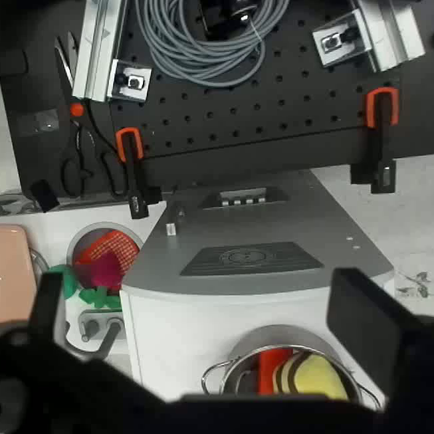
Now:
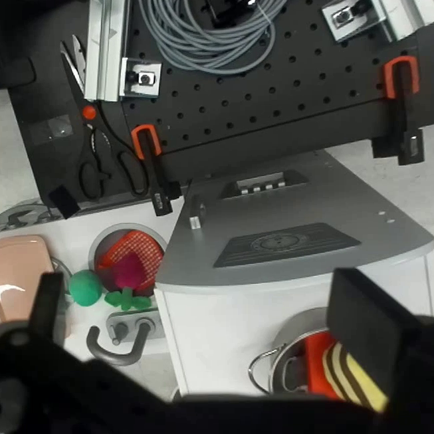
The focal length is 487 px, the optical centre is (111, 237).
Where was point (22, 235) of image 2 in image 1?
[4, 224]
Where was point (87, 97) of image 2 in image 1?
[75, 94]
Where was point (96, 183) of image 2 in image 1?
[77, 180]
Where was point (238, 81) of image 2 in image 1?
[225, 94]
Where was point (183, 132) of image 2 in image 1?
[167, 139]
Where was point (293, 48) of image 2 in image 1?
[281, 68]
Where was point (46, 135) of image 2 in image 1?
[33, 128]
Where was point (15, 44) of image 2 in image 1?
[10, 34]
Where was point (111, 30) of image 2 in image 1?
[105, 30]
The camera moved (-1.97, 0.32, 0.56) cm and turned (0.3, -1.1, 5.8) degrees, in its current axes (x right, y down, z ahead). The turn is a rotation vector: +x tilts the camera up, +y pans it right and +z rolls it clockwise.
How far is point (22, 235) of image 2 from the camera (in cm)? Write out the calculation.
Match in image 1: (4, 224)
Lens distortion: small
Corrected for the turn = (4, 224) rotated by (-0.3, 1.1, -5.8) degrees = (13, 237)
Shift in x = 13 - 22 = -9 px, too small to triangulate
Depth ≈ 96.4 cm
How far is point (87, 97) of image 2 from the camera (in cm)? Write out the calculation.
Match in image 1: (75, 94)
Lens distortion: small
Corrected for the turn = (75, 94) rotated by (-0.3, 1.1, -5.8) degrees = (70, 101)
Shift in x = 70 - 87 = -17 px
Pixels from centre = 70 - 111 = -41 px
Depth = (focal length × move right - pixels from centre × move ahead) / shift = (487 × (-1.97) - (-41) × 0.56) / (-17) = (-959.39 - (-22.96)) / (-17) = -936.43 / (-17) = 55.1 cm
